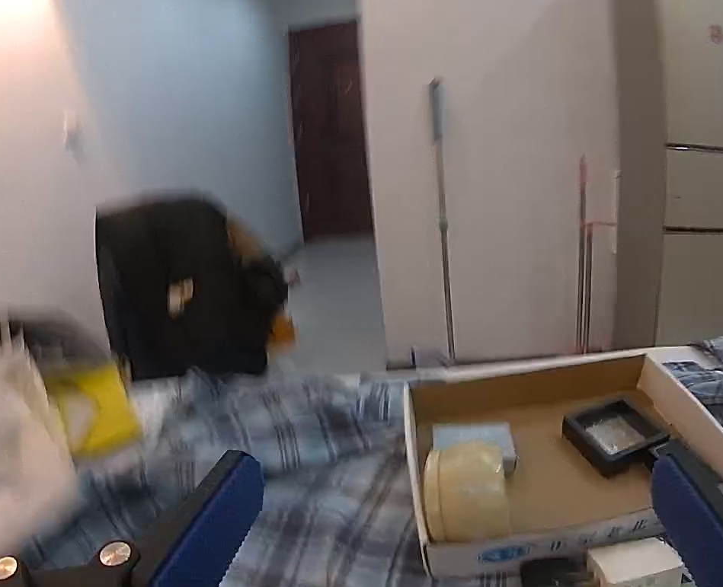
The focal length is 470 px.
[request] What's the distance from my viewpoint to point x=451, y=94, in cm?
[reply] ~158.9 cm
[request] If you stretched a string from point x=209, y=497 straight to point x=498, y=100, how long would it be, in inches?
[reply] ~67.9 in
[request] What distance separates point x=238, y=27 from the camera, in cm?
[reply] ~316.0 cm
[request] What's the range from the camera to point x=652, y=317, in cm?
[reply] ~126.5 cm
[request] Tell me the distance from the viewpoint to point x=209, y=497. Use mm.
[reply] ~90 mm
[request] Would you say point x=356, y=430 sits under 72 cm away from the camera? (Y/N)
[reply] Y
